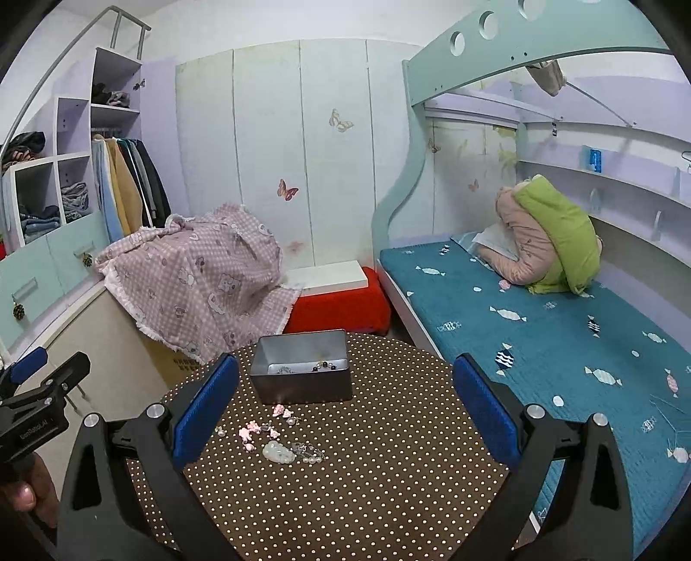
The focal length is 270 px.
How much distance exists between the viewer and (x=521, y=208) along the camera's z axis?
1089mm

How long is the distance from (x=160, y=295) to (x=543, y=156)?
88.88 inches

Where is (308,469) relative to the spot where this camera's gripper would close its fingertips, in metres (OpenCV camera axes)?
(-0.047, 0.196, 0.137)

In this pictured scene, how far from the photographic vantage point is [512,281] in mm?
1137

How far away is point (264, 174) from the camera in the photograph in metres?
1.40

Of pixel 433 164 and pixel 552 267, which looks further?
pixel 433 164

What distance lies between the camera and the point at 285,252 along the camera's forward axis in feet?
5.30

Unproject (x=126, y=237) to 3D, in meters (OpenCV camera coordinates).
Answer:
(-0.948, -0.190, 0.855)

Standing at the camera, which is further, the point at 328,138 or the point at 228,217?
the point at 328,138

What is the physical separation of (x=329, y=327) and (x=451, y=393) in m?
1.14

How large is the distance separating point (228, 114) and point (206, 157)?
283mm

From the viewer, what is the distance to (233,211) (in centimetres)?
128.8

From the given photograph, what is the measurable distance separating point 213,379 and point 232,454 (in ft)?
0.98

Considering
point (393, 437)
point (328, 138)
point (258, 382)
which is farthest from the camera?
point (328, 138)

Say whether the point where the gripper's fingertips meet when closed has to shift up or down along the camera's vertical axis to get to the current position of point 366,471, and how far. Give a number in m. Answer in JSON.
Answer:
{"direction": "down", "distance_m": 0.192}

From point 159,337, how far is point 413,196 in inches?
61.22

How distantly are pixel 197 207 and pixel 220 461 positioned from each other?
1.51 m

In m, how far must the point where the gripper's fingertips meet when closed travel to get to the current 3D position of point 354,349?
0.36

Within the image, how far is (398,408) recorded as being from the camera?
0.34 meters

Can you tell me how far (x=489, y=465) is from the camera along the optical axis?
0.763 ft

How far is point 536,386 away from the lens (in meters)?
0.60

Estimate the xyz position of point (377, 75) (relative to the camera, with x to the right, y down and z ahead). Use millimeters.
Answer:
(190, -1212, 1218)

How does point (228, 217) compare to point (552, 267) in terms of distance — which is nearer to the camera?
point (552, 267)

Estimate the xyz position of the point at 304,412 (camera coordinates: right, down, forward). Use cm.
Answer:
(-5.9, 19.2, 35.2)

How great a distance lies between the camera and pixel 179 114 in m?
1.12

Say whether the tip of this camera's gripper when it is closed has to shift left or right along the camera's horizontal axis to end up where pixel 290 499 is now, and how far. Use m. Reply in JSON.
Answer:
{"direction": "left", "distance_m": 0.065}

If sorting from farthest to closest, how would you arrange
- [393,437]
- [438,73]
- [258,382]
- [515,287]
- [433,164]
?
1. [433,164]
2. [515,287]
3. [438,73]
4. [258,382]
5. [393,437]
